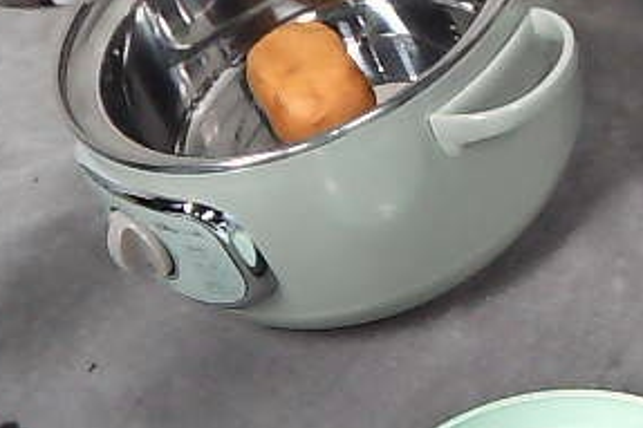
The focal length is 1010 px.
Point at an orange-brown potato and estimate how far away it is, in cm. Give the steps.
Location: (308, 88)
Edges: (260, 104), (346, 55)
Span in the image = sqrt((346 - 260)^2 + (104 - 55)^2) = 99 px
Real span ≈ 4.9 cm
Depth = focal length * real span / span in the image = 1010 * 4.9 / 99 = 50.0 cm
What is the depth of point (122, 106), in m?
0.498
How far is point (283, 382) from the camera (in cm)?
49.8
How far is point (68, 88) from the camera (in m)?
0.488
